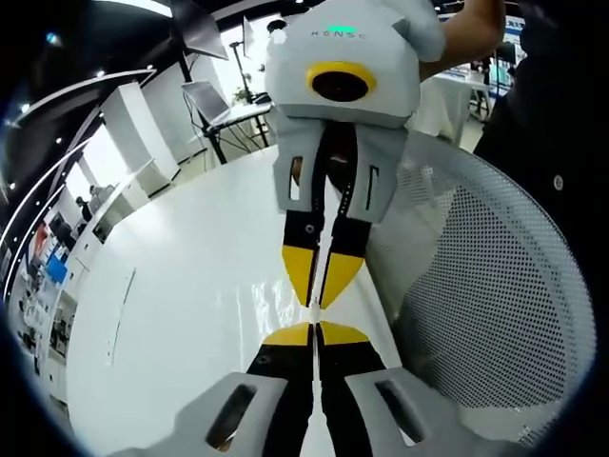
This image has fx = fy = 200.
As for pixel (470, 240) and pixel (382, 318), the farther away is pixel (382, 318).
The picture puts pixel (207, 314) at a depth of 272 millimetres.
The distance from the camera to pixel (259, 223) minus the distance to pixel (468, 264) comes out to 249 millimetres.
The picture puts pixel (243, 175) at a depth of 582 millimetres.
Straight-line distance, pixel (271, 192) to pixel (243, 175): 186 millimetres.
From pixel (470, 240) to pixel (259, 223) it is 356 millimetres.
